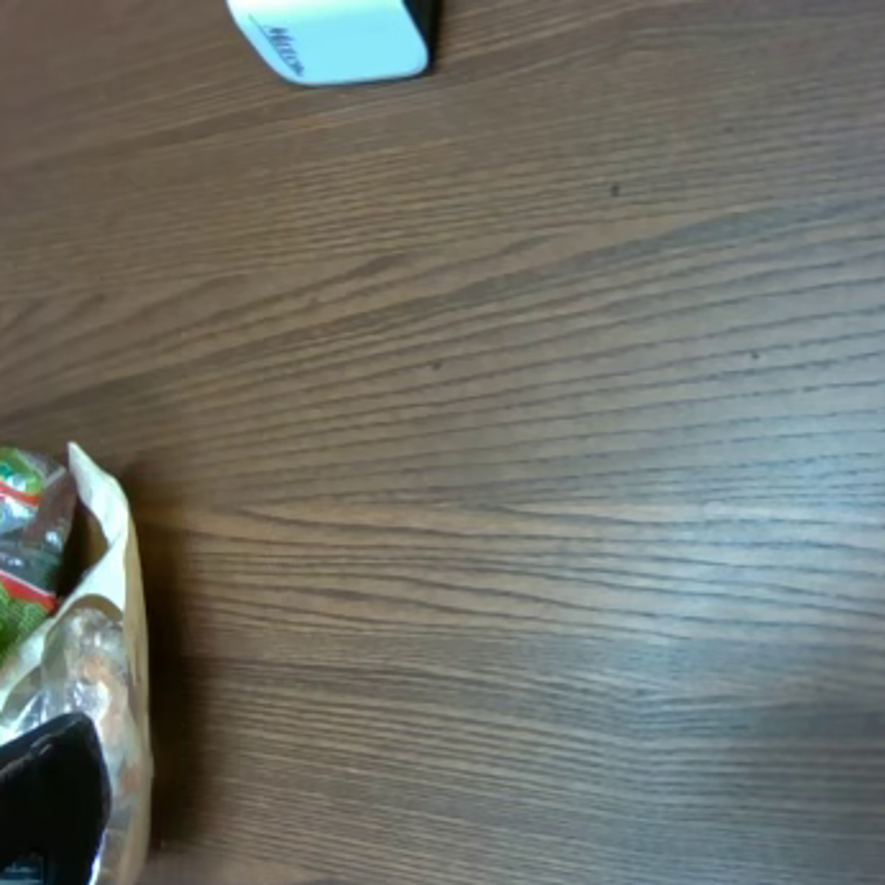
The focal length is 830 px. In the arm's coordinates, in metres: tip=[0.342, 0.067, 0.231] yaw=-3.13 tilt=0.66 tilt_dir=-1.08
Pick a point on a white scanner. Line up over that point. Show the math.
White scanner: at (331, 42)
Going straight down, the gripper lands at: (715, 635)
Offset right in the picture ≈ -0.165 m
Offset up in the picture ≈ 0.271 m
Picture right, in the arm's axes = (cos(yaw), sin(yaw)) = (cos(-3.13), sin(-3.13)) = (-1.000, -0.012)
Picture up, in the arm's axes = (-sin(yaw), cos(yaw)) = (0.012, -1.000)
Move = offset right × picture right + offset up × picture up = -0.165 × (-1.000, -0.012) + 0.271 × (0.012, -1.000) = (0.168, -0.269) m
New position = tip + move = (0.342, 0.067) + (0.168, -0.269) = (0.510, -0.202) m
Length of the move = √(0.168² + (-0.269)²) = 0.317 m
Lined up before moving (within 0.02 m)? 0.317 ≥ 0.02, so no
